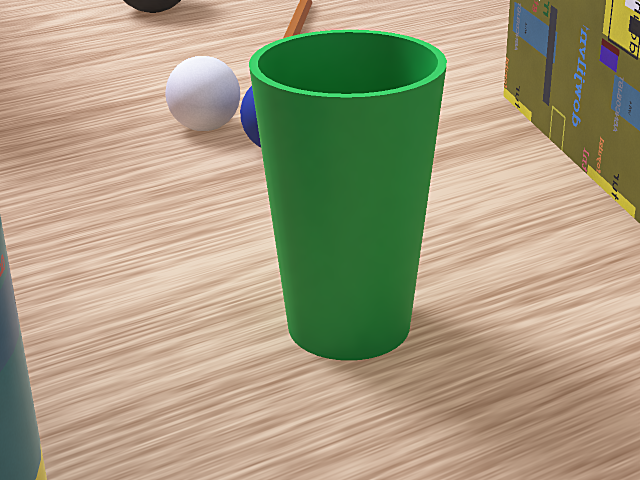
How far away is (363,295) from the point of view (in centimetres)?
39.1

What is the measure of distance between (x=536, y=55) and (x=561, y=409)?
0.837 feet

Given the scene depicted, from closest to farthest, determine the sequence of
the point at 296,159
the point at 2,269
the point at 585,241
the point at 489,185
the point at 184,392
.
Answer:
the point at 2,269 → the point at 296,159 → the point at 184,392 → the point at 585,241 → the point at 489,185

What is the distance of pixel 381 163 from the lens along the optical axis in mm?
362

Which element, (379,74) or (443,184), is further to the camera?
(443,184)

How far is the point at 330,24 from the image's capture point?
0.755 meters

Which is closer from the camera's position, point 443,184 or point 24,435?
point 24,435

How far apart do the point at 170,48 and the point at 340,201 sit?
38.0 cm

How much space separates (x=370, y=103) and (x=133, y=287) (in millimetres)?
155

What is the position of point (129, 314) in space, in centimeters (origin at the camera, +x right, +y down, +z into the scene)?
(-7.5, 2.9, 43.7)

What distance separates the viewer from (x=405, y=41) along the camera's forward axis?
0.395 meters

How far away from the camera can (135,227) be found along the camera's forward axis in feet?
1.644

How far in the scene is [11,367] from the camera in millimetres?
291

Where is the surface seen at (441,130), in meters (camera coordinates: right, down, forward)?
(0.065, -0.059, 0.592)

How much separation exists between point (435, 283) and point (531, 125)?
0.176 metres

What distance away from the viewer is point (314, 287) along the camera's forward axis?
39.2 cm

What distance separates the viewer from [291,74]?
0.401 meters

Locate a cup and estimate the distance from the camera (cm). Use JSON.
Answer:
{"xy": [348, 180], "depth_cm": 36.3}
